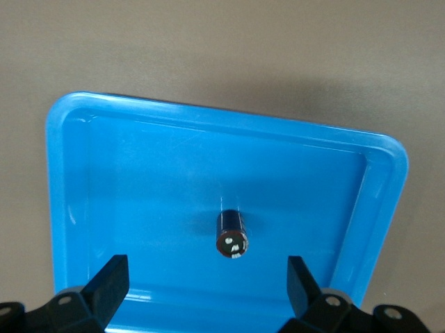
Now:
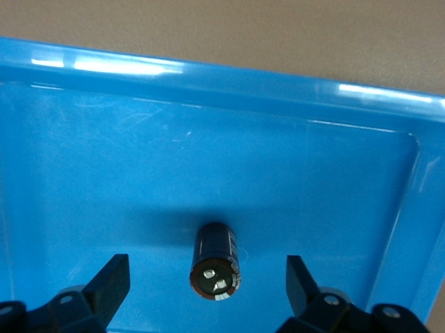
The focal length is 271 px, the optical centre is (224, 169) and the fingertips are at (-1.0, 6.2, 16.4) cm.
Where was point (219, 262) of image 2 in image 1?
[235, 233]
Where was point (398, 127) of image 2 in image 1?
[354, 149]
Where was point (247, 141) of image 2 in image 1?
[253, 157]
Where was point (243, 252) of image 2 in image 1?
[248, 230]
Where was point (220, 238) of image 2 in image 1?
[235, 219]
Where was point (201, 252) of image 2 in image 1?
[223, 227]
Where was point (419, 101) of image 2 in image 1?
[370, 137]
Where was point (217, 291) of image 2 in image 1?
[233, 251]
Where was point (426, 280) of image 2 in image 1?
[365, 265]
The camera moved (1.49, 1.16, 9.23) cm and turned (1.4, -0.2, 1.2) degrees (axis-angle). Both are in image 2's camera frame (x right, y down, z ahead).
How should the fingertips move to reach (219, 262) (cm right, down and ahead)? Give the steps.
In image 1: (235, 233)
Lens distortion: small
Without the rotation = (235, 233) rotated by (-1.4, 0.2, -1.2) degrees = (237, 240)
Shift in y = 240 − 262 = -22 px
Pixels from centre = 240 − 169 = 71 px
Depth = (focal length × move down − pixels from centre × move ahead) ÷ shift = (271 × 1.16 − 71 × 9.23) ÷ (-22) = (314.36 − 655.33) ÷ (-22) = -340.97 ÷ (-22) = 15.5 cm
Right of the camera = (x − centre x) × depth ÷ focal length = (219 − 224) × 15.5 ÷ 271 = -0.3 cm
Down from the camera = (y − centre y) × depth ÷ focal length = (262 − 169) × 15.5 ÷ 271 = 5.3 cm
From the fingertips = (right, down, depth) − fingertips = (-0.3, 5.3, 15.5) − (-1.0, 6.2, 16.4) = (0.7, -0.9, -0.9) cm
Between the fingers? yes
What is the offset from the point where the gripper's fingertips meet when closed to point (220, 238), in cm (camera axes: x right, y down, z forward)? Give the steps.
In image 1: (235, 219)
Lens distortion: small
Without the rotation = (235, 219) rotated by (-1.4, 0.2, -1.2) degrees = (237, 226)
Shift in x = 237 − 220 = 17 px
Pixels from centre = 237 − 224 = 13 px
Depth = (focal length × move right − pixels from centre × move ahead) ÷ shift = (271 × 1.49 − 13 × 9.23) ÷ 17 = (403.79 − 119.99) ÷ 17 = 283.8 ÷ 17 = 16.7 cm
Right of the camera = (x − centre x) × depth ÷ focal length = (220 − 224) × 16.7 ÷ 271 = -0.2 cm
Down from the camera = (y − centre y) × depth ÷ focal length = (238 − 169) × 16.7 ÷ 271 = 4.3 cm
From the fingertips = (right, down, depth) − fingertips = (-0.2, 4.3, 16.7) − (-1.0, 6.2, 16.4) = (0.8, -1.9, 0.3) cm
Between the fingers? no
